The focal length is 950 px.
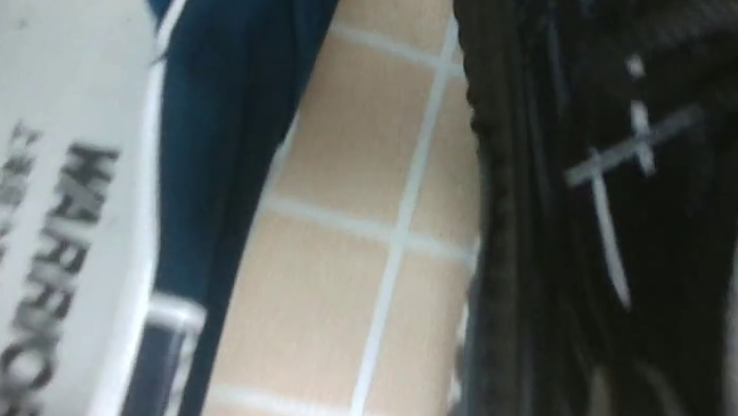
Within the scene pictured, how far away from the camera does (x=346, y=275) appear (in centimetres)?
20.9

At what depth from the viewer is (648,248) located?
5.61 inches

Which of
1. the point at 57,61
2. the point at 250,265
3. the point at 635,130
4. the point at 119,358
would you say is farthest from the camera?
the point at 250,265

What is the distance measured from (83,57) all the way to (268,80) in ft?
0.127

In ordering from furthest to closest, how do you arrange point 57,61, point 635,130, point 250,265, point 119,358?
point 250,265, point 57,61, point 635,130, point 119,358

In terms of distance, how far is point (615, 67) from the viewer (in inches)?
5.91

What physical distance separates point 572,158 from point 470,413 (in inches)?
2.24

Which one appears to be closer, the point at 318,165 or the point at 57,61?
the point at 57,61

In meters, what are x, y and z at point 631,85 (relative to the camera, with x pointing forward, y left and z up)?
(0.147, -0.041, 0.019)

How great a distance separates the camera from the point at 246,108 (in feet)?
0.473

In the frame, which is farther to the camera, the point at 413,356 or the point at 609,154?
the point at 413,356

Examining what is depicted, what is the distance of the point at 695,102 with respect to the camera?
136 mm

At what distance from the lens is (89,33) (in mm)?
169

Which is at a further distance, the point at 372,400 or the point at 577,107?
the point at 372,400

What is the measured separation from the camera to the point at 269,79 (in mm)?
152

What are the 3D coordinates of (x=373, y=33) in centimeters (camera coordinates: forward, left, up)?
(21.5, -0.1, 4.0)

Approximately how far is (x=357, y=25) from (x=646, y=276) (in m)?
0.098

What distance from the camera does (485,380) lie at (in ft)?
0.582

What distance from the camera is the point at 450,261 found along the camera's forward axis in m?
0.216

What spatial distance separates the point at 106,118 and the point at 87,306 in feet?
0.107

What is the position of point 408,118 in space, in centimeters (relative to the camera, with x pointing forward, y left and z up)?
(21.6, -0.9, 2.1)

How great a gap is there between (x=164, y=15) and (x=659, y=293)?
82 millimetres
